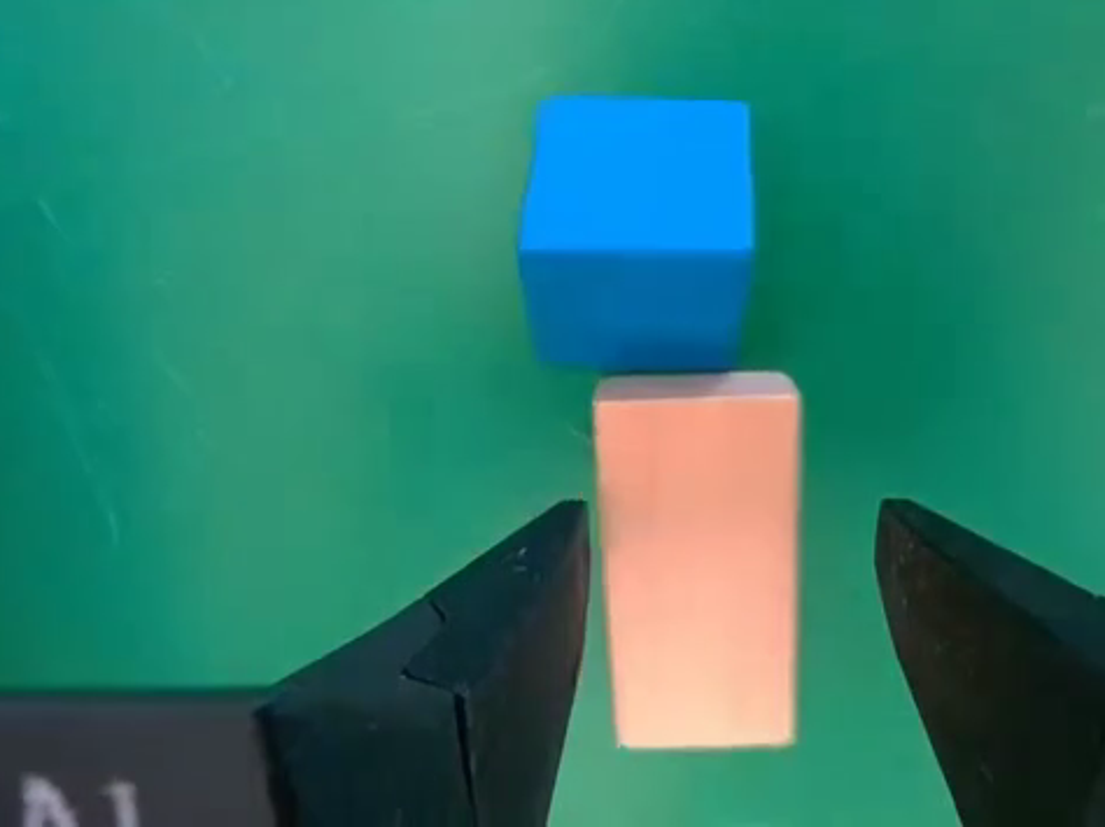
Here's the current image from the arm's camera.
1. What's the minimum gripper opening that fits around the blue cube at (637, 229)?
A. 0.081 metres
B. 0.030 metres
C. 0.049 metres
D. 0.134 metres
B
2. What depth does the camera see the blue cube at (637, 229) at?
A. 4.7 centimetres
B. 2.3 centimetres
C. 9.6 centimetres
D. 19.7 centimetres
C
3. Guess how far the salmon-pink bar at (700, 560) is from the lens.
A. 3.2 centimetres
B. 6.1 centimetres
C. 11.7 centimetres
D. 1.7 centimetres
C
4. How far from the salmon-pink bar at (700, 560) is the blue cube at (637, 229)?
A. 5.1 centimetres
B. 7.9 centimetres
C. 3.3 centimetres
A
